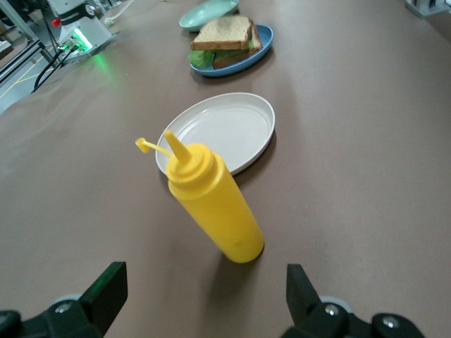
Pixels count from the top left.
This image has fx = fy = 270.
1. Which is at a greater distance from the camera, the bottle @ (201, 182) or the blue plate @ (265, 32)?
the blue plate
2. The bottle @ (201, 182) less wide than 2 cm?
no
